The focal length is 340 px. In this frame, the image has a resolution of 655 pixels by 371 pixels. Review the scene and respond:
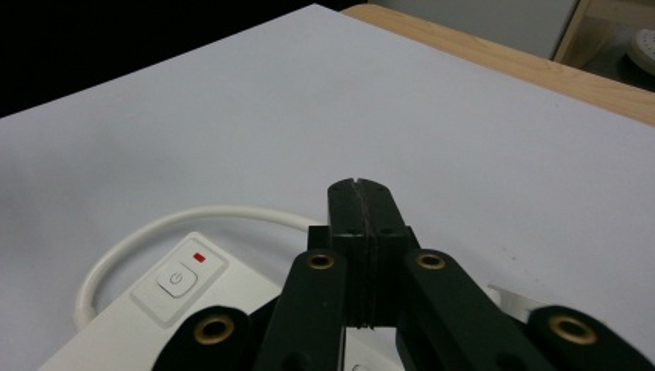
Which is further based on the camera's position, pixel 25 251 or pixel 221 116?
pixel 221 116

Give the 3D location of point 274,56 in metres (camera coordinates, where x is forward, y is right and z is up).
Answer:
(0.361, -0.057, 0.139)

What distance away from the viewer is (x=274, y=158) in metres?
0.249

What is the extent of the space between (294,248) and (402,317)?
12.7 centimetres

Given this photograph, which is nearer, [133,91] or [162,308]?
[162,308]

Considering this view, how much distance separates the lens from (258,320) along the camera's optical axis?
60 millimetres

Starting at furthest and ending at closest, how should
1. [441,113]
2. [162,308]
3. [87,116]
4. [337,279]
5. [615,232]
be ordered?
[87,116]
[441,113]
[615,232]
[162,308]
[337,279]

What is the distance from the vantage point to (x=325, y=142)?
25.7 cm

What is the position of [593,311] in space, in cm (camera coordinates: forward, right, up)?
(16.0, 12.8, -6.1)

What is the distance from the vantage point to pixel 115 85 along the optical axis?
33.6 cm

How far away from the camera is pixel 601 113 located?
10.34 inches

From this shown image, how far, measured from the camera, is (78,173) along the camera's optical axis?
24.9 cm

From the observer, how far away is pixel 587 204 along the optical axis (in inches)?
8.03

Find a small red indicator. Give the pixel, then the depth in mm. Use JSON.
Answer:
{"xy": [200, 257], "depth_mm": 163}

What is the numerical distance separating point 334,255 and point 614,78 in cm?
184.7

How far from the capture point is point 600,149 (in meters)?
0.236

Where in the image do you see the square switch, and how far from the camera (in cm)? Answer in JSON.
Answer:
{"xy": [178, 280], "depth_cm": 15.4}

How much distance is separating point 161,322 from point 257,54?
30.1 centimetres

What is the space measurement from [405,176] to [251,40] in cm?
27.2
